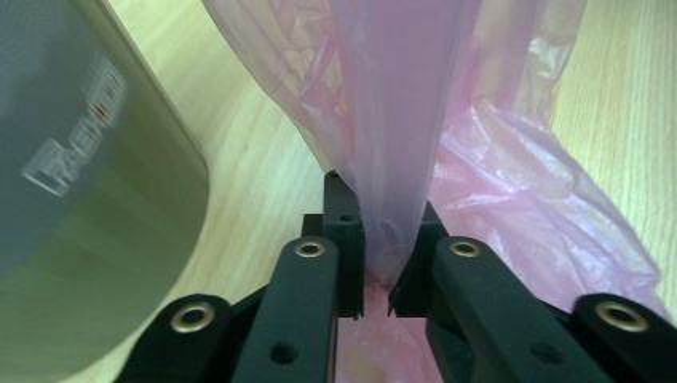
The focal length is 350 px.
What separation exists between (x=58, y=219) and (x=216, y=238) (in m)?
0.08

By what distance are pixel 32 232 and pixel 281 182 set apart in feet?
0.35

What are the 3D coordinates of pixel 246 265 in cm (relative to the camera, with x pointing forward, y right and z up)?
(16.3, -4.3, -3.5)

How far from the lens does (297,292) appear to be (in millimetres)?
61

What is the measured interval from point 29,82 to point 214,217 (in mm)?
104

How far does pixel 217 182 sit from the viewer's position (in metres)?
0.19

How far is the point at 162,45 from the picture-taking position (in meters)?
0.27

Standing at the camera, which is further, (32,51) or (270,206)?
(270,206)

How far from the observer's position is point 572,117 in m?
0.18

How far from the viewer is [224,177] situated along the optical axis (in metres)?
0.19

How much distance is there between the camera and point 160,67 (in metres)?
0.26

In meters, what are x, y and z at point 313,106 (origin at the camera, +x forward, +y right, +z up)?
(0.123, -0.009, 0.030)

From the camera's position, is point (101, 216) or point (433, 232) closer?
point (433, 232)

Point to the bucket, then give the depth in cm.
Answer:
(88,198), 10.9 cm

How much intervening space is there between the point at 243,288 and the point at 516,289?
4.96 inches

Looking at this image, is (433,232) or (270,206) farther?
(270,206)

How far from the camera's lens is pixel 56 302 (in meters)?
0.11

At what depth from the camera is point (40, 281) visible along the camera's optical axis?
10.5 centimetres
